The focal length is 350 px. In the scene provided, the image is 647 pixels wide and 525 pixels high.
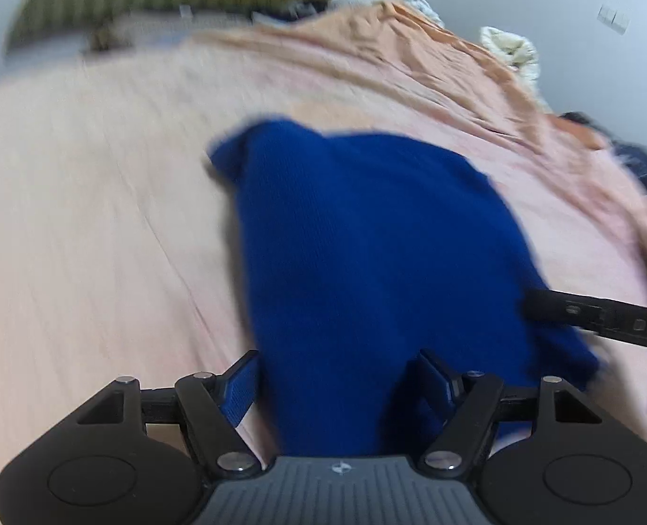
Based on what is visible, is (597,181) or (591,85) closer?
(597,181)

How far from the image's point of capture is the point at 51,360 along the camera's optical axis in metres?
0.132

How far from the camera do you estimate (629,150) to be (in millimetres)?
605

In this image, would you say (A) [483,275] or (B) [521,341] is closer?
(B) [521,341]

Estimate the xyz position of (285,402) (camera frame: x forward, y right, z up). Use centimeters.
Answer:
(13.8, -1.6, -5.7)

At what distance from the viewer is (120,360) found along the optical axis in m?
0.145

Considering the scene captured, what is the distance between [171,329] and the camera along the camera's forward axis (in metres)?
0.164

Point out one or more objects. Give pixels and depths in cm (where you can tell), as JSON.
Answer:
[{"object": "pale pink bedspread", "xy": [85, 223], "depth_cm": 19.6}, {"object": "deep blue knitted garment", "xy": [373, 261]}]

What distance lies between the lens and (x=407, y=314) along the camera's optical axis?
18.4cm

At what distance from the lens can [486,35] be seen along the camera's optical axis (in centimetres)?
65.6

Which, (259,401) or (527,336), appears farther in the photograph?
(527,336)

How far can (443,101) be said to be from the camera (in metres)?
0.470

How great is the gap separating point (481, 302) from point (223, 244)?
161mm

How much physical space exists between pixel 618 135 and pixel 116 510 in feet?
7.142

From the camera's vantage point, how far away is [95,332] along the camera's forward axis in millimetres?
151

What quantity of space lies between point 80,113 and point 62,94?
9.2cm

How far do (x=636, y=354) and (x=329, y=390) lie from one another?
0.310 m

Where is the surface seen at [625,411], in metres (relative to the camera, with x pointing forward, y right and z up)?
(0.178, 0.228, -0.112)
